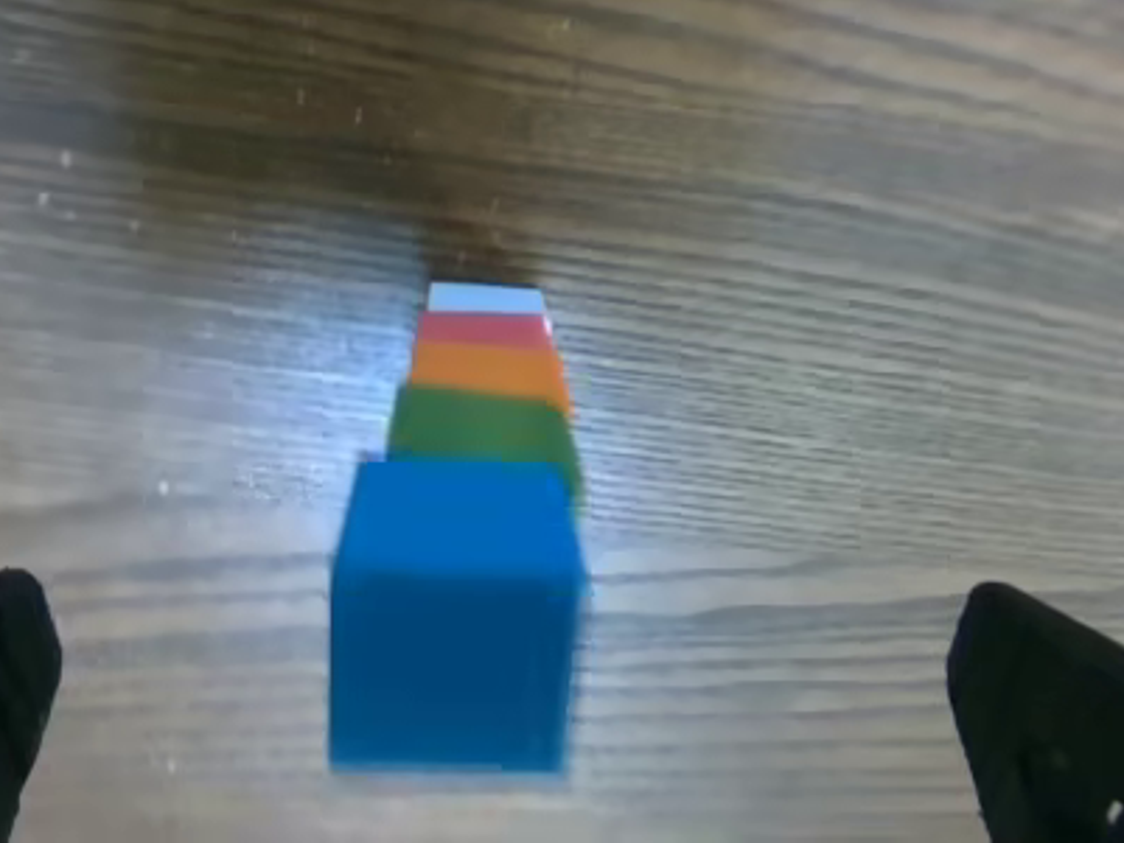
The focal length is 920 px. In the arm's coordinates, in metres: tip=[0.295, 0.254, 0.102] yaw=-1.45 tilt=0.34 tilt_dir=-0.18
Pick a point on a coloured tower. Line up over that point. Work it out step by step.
Coloured tower: pixel (489, 390)
Going straight down, the gripper lands at: (505, 596)
Gap right in the picture ≈ -0.001 m
Gap up in the picture ≈ 0.009 m
Picture right, in the arm's axes = (cos(yaw), sin(yaw)) = (cos(-1.45), sin(-1.45)) = (0.121, -0.993)
Picture up, in the arm's axes = (-sin(yaw), cos(yaw)) = (0.993, 0.121)
Move = gap right * picture right + gap up * picture up = -0.001 * (0.121, -0.993) + 0.009 * (0.993, 0.121) = (0.009, 0.002) m
Goal = tip + move = (0.295, 0.254) + (0.009, 0.002) = (0.304, 0.256) m
Length of the move = sqrt(0.009^2 + 0.002^2) = 0.009 m
Lined up before moving (within 0.02 m)? 0.009 < 0.02, so yes
